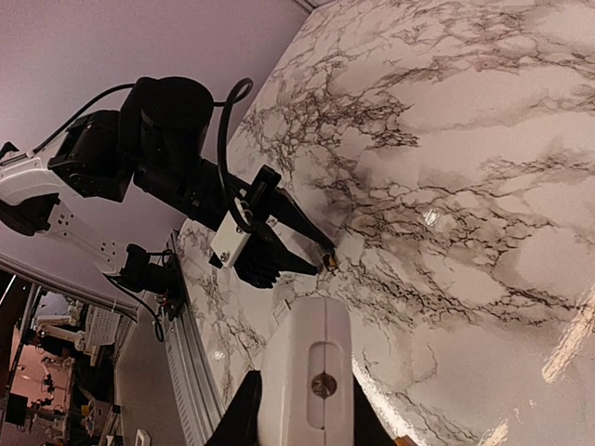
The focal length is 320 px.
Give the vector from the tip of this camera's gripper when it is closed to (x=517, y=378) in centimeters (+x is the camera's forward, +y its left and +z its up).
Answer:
(5.0, -13.6, -4.5)

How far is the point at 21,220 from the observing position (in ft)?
1.148

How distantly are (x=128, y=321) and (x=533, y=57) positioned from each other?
1.158 metres

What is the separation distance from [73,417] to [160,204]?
9.957ft

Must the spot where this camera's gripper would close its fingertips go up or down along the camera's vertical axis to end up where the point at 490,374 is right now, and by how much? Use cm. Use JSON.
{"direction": "down", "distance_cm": 4.6}

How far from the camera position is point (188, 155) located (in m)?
0.241

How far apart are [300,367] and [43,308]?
442.2cm

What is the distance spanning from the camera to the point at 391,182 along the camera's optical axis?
29.5 centimetres

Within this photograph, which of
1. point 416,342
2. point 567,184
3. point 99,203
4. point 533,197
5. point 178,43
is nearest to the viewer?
point 567,184

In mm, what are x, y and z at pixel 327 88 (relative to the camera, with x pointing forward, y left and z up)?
(469, -59, 205)

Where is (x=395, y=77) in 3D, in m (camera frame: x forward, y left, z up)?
(0.347, -0.128, 0.173)

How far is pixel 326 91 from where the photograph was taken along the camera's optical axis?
0.469 m

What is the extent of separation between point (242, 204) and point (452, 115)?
20.9 centimetres

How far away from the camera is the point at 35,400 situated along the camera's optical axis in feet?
7.445

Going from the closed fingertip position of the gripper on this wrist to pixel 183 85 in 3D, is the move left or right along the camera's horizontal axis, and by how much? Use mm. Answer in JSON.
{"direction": "left", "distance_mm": 84}

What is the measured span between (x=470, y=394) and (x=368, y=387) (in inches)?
3.38

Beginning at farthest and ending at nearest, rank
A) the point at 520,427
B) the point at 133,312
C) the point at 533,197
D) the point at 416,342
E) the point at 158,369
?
the point at 133,312
the point at 158,369
the point at 416,342
the point at 533,197
the point at 520,427

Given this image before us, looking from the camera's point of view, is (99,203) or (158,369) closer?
(158,369)

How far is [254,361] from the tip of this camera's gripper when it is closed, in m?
0.285

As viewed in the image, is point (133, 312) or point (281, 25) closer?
point (281, 25)

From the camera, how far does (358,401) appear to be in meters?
0.071

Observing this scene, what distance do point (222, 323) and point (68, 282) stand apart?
63.6cm

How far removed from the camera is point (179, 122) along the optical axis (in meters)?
0.210

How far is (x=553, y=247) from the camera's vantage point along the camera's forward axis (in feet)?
0.512

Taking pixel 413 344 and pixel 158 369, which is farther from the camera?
pixel 158 369

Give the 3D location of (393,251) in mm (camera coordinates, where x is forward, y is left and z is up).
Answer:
(263, -88, -26)

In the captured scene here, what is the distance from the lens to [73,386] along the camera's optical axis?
8.678ft
